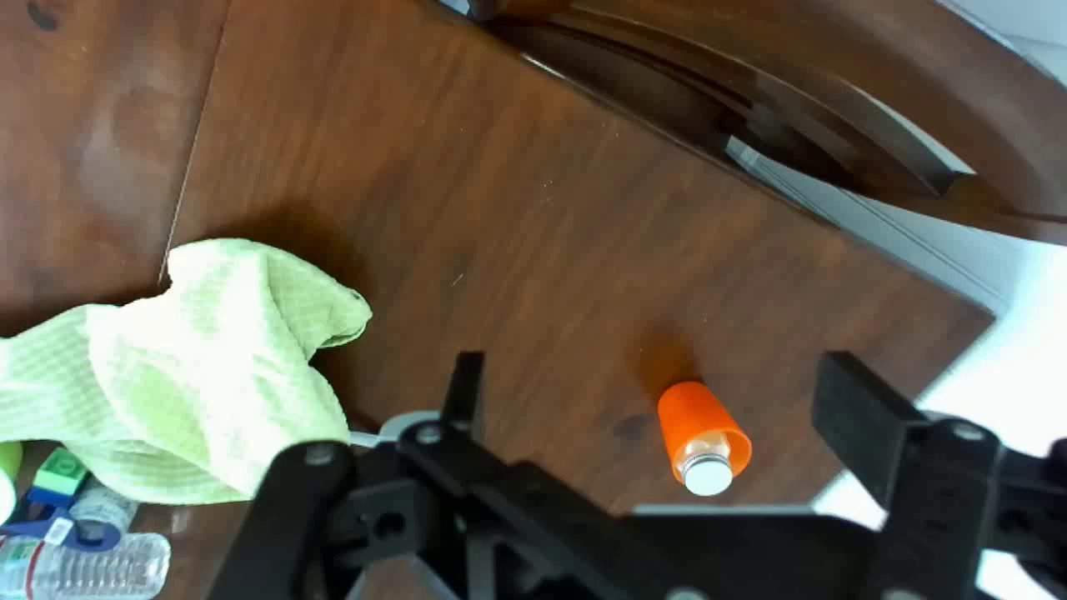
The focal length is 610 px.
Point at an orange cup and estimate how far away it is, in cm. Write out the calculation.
Position in the image: (698, 421)
Edge pixels: (661, 395), (731, 482)
Span in the image = √((731 − 661)² + (482 − 395)²) = 112 px
Actual span ≈ 10.9 cm
Depth = focal length × actual span / span in the image = 610 × 10.9 / 112 = 59.4 cm
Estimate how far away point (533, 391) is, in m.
0.619
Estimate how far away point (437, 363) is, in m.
0.583
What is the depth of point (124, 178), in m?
0.451
